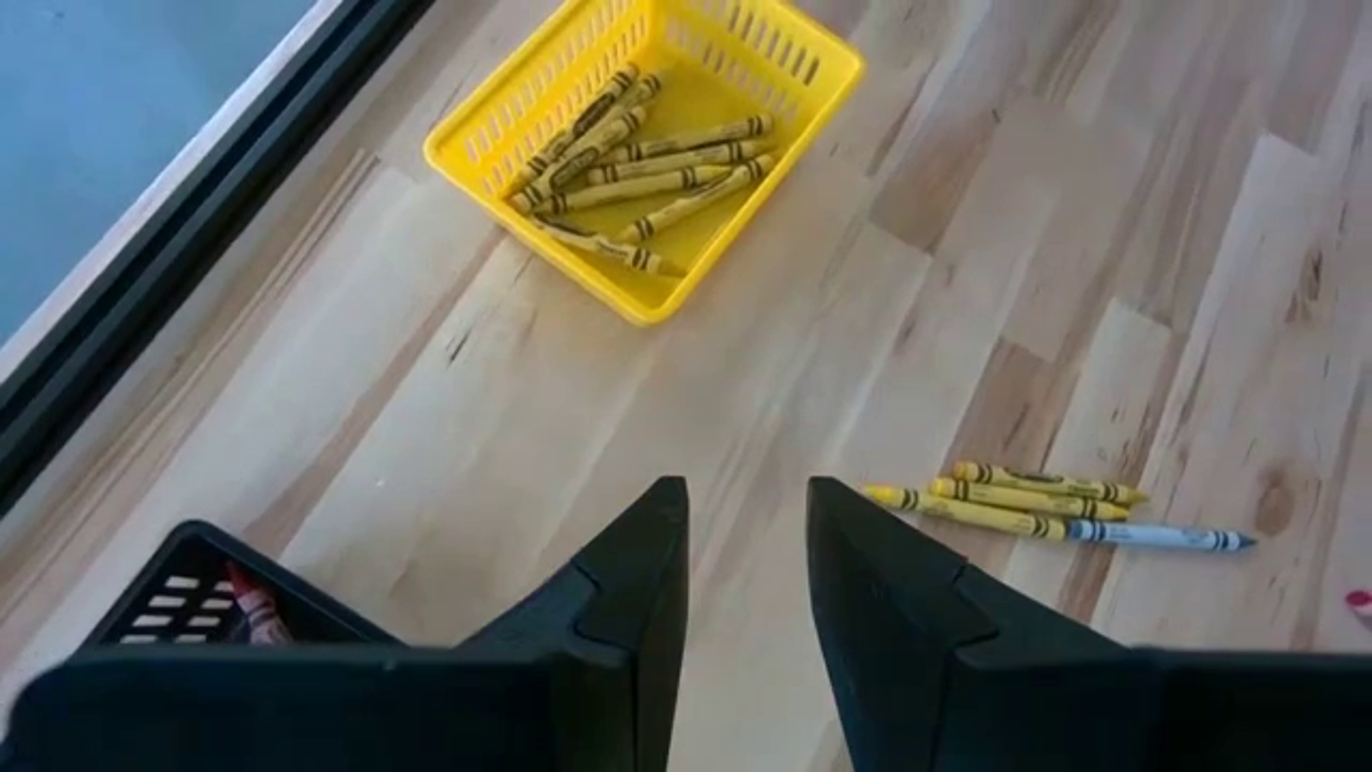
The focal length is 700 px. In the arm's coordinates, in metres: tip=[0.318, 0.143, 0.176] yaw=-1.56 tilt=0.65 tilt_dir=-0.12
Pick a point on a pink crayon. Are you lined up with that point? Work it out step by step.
Pink crayon: pixel (254, 599)
Spot straight below the gripper: (674, 569)
Error right in the picture: about -0.150 m
Error up in the picture: about -0.012 m
Picture right, in the arm's axes = (cos(yaw), sin(yaw)) = (cos(-1.56), sin(-1.56)) = (0.011, -1.000)
Picture up, in the arm's axes = (-sin(yaw), cos(yaw)) = (1.000, 0.011)
Move = error right * picture right + error up * picture up = -0.150 * (0.011, -1.000) + (-0.012) * (1.000, 0.011) = (-0.014, 0.150) m
New position = tip + move = (0.318, 0.143) + (-0.014, 0.150) = (0.304, 0.293) m
Distance to move = sqrt((-0.014)^2 + 0.150^2) = 0.151 m
Lined up (within 0.02 m)? 0.151 >= 0.02, so no
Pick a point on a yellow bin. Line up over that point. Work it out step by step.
Yellow bin: pixel (751, 56)
Spot straight below the gripper: (674, 569)
Error right in the picture: about 0.031 m
Error up in the picture: about 0.228 m
Picture right, in the arm's axes = (cos(yaw), sin(yaw)) = (cos(-1.56), sin(-1.56)) = (0.011, -1.000)
Picture up, in the arm's axes = (-sin(yaw), cos(yaw)) = (1.000, 0.011)
Move = error right * picture right + error up * picture up = 0.031 * (0.011, -1.000) + 0.228 * (1.000, 0.011) = (0.228, -0.028) m
New position = tip + move = (0.318, 0.143) + (0.228, -0.028) = (0.546, 0.115) m
Distance to move = sqrt(0.228^2 + (-0.028)^2) = 0.230 m
Lined up to begin with (within 0.02 m)? 0.230 >= 0.02, so no
